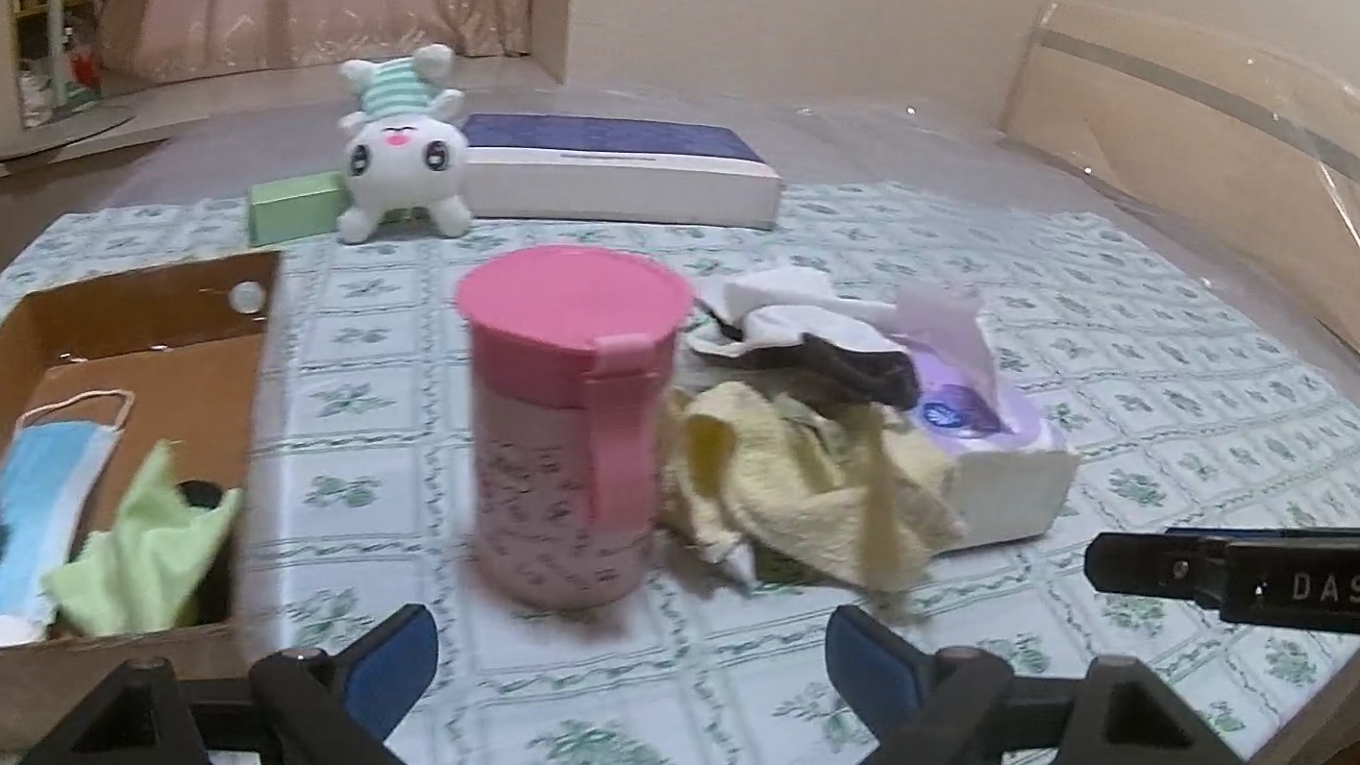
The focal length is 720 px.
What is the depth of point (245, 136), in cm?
97.7
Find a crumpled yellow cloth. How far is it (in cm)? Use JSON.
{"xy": [798, 497], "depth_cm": 32.5}
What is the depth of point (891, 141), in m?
1.22
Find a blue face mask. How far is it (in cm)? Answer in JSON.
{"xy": [43, 497], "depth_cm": 28.3}
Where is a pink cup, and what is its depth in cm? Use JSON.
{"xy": [572, 434], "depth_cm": 26.0}
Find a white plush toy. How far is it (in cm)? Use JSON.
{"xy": [404, 146], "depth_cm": 59.5}
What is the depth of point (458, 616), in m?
0.30
